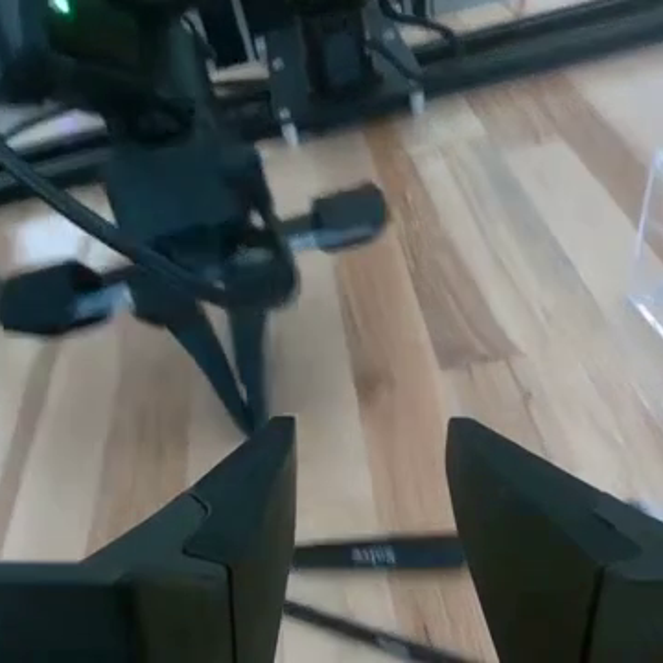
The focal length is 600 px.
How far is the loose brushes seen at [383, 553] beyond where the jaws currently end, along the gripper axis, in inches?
3.6

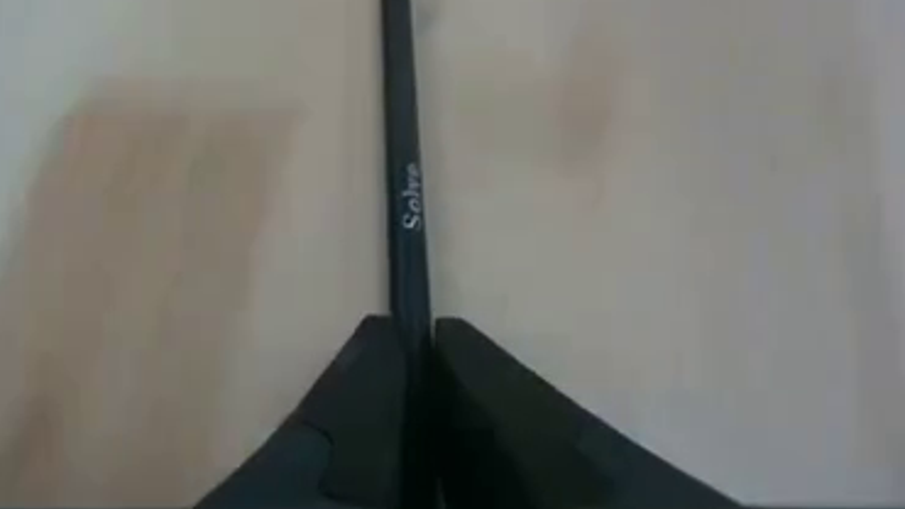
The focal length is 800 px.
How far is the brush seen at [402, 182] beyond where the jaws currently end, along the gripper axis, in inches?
0.3

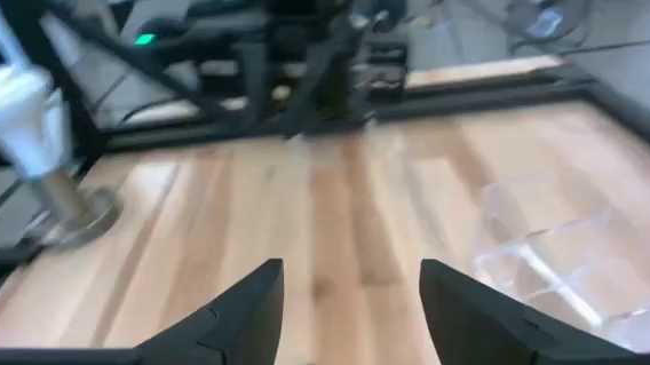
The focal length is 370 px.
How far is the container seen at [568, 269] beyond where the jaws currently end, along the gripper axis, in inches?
7.0

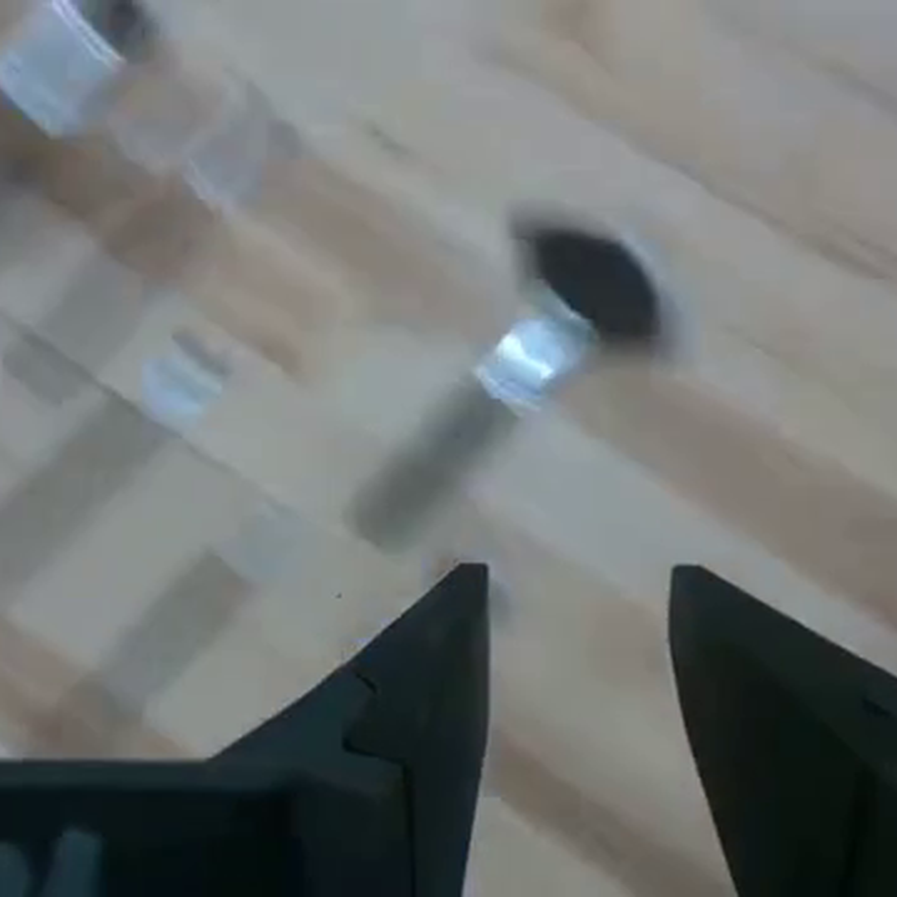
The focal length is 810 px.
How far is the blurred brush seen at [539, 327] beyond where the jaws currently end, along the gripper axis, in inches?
8.7

